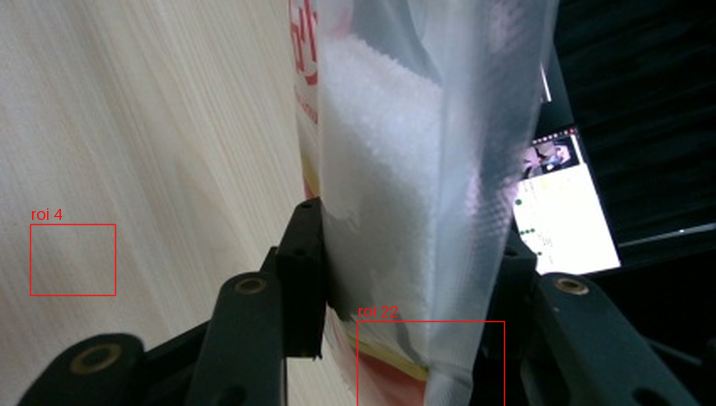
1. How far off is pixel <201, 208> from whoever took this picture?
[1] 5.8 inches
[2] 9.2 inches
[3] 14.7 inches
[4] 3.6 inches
2
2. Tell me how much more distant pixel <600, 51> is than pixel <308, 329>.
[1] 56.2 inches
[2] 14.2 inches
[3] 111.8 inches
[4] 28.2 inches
1
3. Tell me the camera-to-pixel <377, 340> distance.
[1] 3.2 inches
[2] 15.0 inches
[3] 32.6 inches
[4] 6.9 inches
1
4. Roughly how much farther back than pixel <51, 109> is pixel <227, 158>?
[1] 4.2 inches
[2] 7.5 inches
1
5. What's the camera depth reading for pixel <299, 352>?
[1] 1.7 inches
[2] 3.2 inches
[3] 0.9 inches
2
